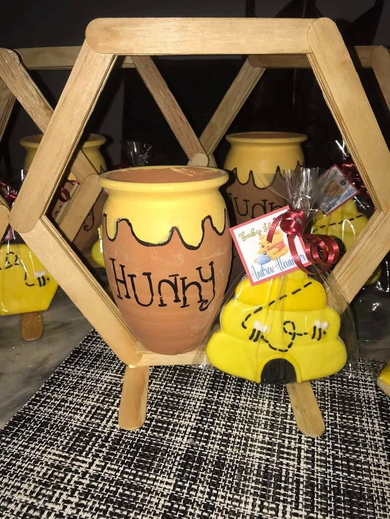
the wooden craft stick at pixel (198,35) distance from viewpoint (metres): 0.34
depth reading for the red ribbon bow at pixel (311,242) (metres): 0.40
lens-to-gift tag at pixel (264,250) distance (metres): 0.40
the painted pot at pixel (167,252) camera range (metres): 0.39
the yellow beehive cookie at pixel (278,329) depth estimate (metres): 0.41
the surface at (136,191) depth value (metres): 0.38
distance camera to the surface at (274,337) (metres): 0.41
